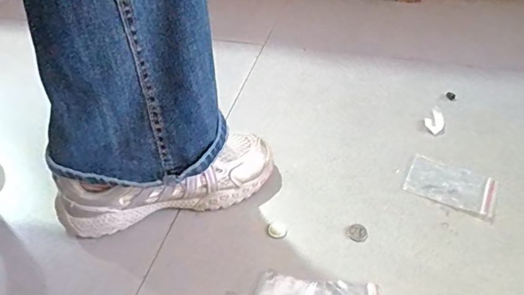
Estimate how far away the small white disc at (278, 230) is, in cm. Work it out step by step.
Edge pixels: (266, 230), (287, 230)
Real size ~ 2.3 cm
Size in the image = 287 - 266 = 21 px
Focal length ~ 430 px
Distance from the camera = focal length * real size / size in the image = 430 * 2.3 / 21 = 47.1 cm
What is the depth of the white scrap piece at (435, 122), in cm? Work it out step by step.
Edge pixels: (425, 117), (438, 133)
Real size ~ 2.6 cm
Size in the image = sqrt((438 - 425)**2 + (133 - 117)**2) = 21 px
Distance from the camera = focal length * real size / size in the image = 430 * 2.6 / 21 = 53.2 cm
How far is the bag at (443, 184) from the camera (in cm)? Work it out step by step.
Edge pixels: (408, 170), (495, 202)
Real size ~ 10.7 cm
Size in the image = sqrt((495 - 408)**2 + (202 - 170)**2) = 93 px
Distance from the camera = focal length * real size / size in the image = 430 * 10.7 / 93 = 49.5 cm
